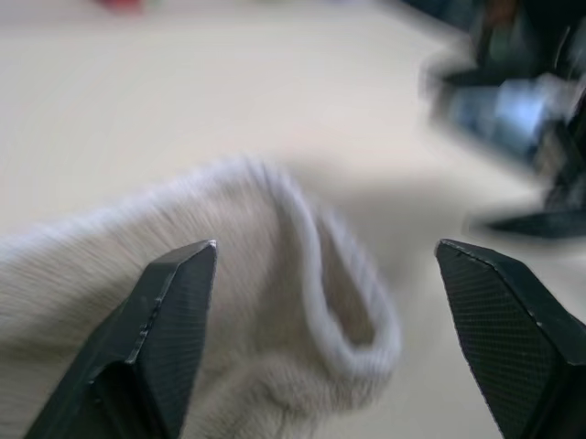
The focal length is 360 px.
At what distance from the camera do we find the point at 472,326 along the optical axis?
86mm

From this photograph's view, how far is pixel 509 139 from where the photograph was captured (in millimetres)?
374

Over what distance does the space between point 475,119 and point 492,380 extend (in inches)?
14.74

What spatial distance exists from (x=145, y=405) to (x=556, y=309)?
2.91 inches

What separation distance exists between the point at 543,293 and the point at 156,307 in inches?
2.84

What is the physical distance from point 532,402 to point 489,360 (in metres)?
0.01

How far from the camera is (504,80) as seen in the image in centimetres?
15.4

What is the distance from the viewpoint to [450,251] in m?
0.10

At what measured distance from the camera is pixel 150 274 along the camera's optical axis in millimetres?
74

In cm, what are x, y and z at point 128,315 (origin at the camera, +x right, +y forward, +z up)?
(-2.9, 6.3, -1.7)

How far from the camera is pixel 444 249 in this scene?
0.10 m

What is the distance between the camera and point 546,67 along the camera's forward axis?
148mm

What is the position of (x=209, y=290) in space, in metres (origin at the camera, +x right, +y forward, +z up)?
(-0.022, 0.095, -0.018)

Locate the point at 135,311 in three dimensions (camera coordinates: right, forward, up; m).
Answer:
(-0.028, 0.064, -0.016)

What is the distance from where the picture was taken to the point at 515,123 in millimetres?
369

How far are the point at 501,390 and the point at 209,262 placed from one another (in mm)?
73

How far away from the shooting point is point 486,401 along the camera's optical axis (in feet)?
0.26
